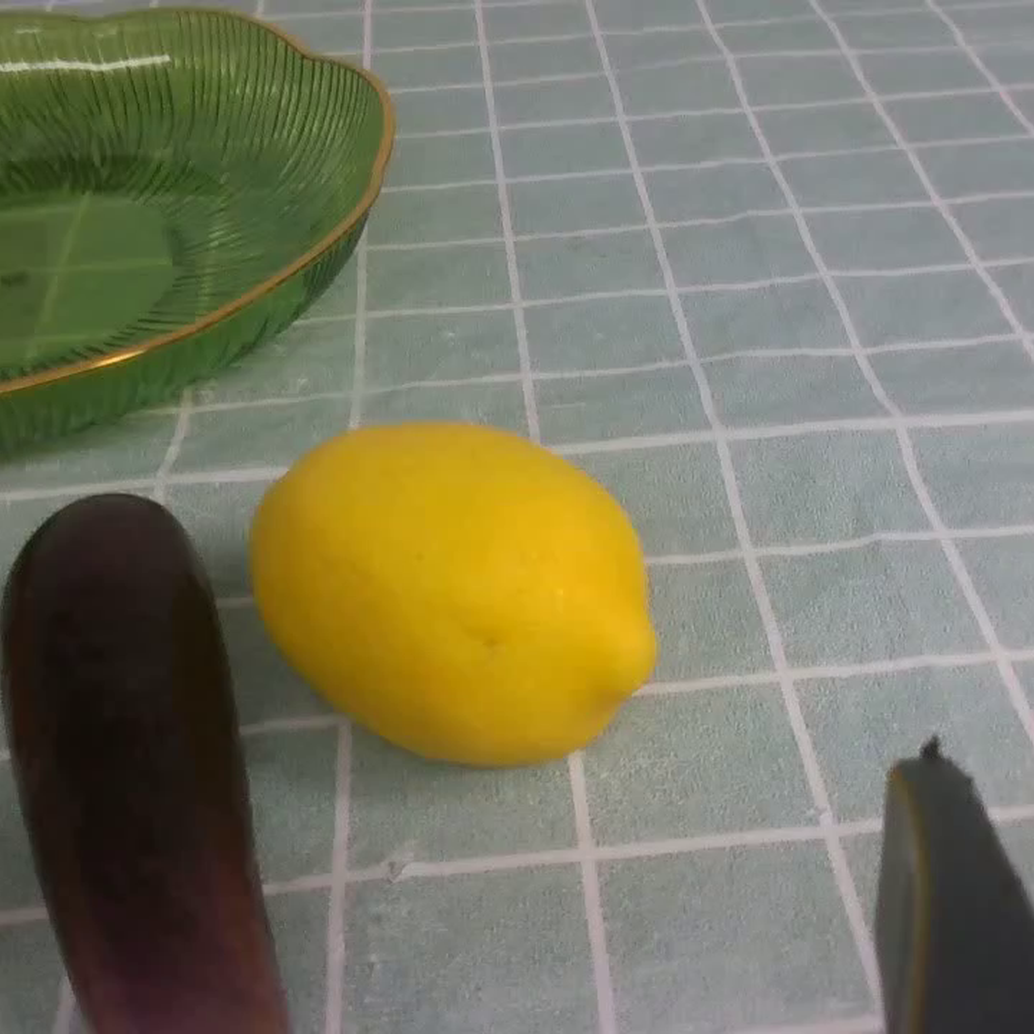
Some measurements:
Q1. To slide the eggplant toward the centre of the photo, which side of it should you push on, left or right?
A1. Left.

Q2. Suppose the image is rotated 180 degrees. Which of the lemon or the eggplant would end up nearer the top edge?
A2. The eggplant.

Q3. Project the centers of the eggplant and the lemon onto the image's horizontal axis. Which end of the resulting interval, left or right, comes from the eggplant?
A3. Left.

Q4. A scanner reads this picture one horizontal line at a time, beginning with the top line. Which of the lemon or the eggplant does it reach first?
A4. The lemon.

